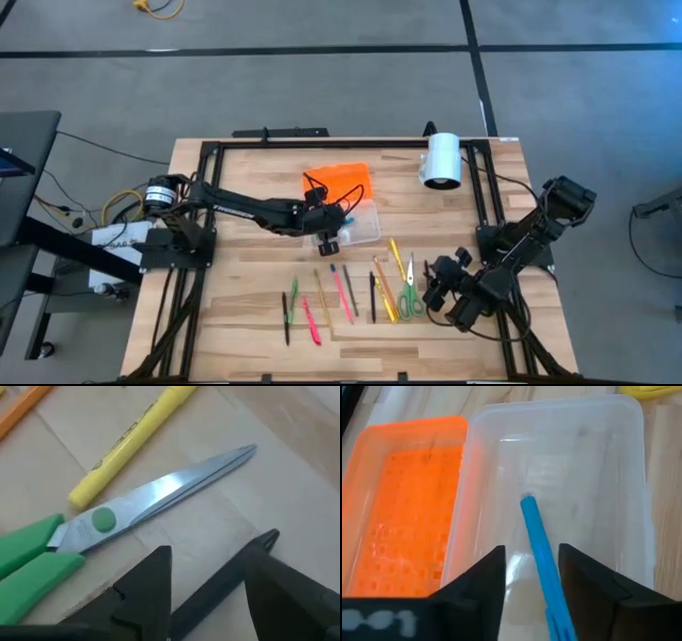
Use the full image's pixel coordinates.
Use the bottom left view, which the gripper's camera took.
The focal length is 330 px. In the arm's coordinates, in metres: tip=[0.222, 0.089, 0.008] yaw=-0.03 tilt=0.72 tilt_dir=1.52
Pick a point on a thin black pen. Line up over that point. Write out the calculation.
Thin black pen: at (217, 589)
Where the gripper would land: (200, 573)
Offset right in the picture ≈ 0.006 m
Offset up in the picture ≈ -0.008 m
Picture right, in the arm's axes = (cos(yaw), sin(yaw)) = (cos(-0.03), sin(-0.03)) = (1.000, -0.030)
Picture up, in the arm's axes = (-sin(yaw), cos(yaw)) = (0.030, 1.000)
Move = offset right × picture right + offset up × picture up = 0.006 × (1.000, -0.030) + (-0.008) × (0.030, 1.000) = (0.006, -0.008) m
New position = tip + move = (0.222, 0.089) + (0.006, -0.008) = (0.228, 0.081) m
Distance to move = √(0.006² + (-0.008)²) = 0.010 m
Lined up before moving (within 0.02 m)? 0.010 < 0.02, so yes
